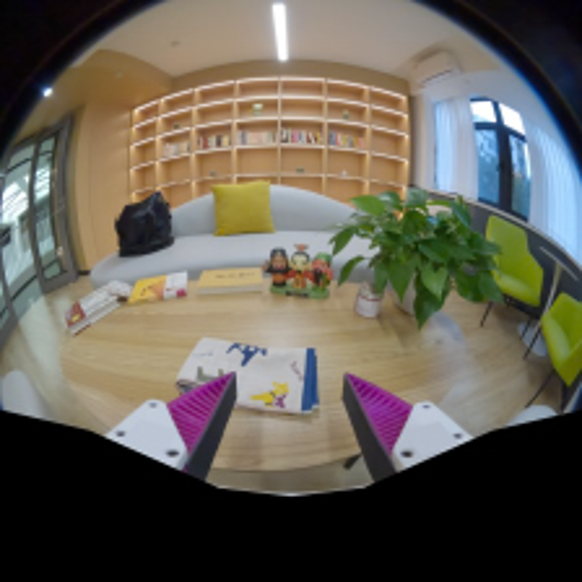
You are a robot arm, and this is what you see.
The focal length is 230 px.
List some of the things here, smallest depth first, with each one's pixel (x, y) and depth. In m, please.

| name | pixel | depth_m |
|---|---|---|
| colorful cartoon figurine | [274, 398] | 0.345 |
| stack of magazines | [279, 380] | 0.380 |
| green potted plant | [422, 242] | 0.401 |
| white jar | [367, 302] | 0.555 |
| colorful cartoon figurine | [320, 266] | 0.629 |
| colorful cartoon figurine | [300, 261] | 0.635 |
| colorful cartoon figurine | [276, 266] | 0.647 |
| yellow book | [159, 287] | 0.650 |
| yellow book | [237, 279] | 0.693 |
| black bag | [144, 227] | 1.058 |
| yellow pillow | [240, 209] | 1.422 |
| gray sofa | [302, 216] | 1.568 |
| wooden bookshelf | [341, 141] | 2.476 |

